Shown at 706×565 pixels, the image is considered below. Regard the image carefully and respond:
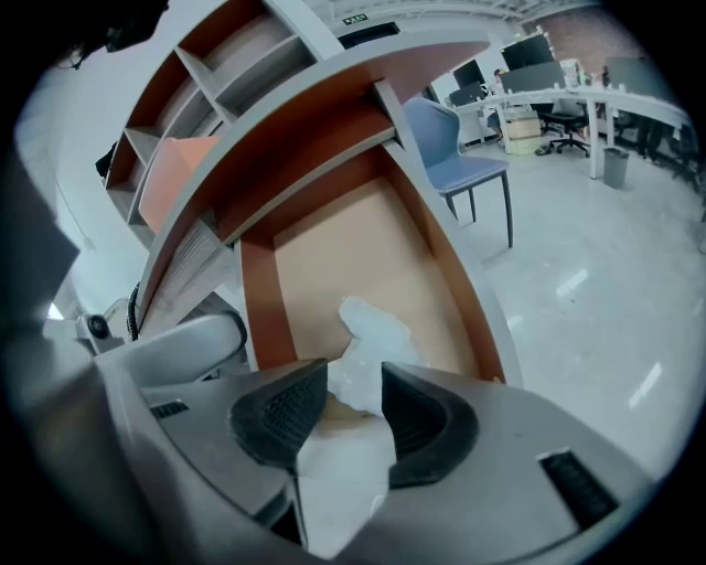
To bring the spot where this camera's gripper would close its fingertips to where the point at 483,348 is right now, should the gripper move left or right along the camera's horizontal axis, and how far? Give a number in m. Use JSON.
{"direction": "right", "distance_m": 0.099}

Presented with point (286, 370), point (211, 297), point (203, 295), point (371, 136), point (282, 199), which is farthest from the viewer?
point (211, 297)

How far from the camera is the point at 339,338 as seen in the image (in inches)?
6.39

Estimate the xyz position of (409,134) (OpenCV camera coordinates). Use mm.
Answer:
(45, -120, 108)

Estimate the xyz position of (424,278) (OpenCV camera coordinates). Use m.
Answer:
(0.063, 0.000, 0.147)

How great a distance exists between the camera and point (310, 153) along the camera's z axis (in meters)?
0.120

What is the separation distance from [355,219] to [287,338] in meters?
0.154

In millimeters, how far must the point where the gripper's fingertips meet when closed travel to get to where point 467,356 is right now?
108

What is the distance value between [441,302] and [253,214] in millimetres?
194

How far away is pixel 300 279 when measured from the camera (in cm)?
19.0

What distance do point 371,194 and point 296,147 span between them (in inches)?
3.72

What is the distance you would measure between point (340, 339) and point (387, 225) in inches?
4.98

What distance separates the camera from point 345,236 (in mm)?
180

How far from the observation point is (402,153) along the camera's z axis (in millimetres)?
113

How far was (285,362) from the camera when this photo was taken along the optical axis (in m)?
0.154

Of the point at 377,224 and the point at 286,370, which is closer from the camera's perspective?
the point at 286,370

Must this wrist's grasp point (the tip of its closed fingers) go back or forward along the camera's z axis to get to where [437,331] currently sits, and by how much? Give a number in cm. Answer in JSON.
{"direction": "forward", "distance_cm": 2.8}

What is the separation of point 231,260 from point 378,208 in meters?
0.183

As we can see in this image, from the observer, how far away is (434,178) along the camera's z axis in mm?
651

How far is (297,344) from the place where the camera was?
176 mm

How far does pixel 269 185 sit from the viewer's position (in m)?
0.131

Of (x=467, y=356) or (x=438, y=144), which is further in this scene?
(x=438, y=144)

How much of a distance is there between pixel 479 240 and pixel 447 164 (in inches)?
18.13

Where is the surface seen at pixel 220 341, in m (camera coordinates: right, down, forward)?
(-0.068, 0.032, 0.067)

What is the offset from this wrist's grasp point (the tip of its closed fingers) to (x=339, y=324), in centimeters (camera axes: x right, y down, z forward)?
(-1.0, -0.6, 5.8)

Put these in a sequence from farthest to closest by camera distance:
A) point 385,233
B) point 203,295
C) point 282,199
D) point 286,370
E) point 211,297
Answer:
point 211,297, point 203,295, point 385,233, point 282,199, point 286,370

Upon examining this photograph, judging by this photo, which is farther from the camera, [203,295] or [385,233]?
[203,295]
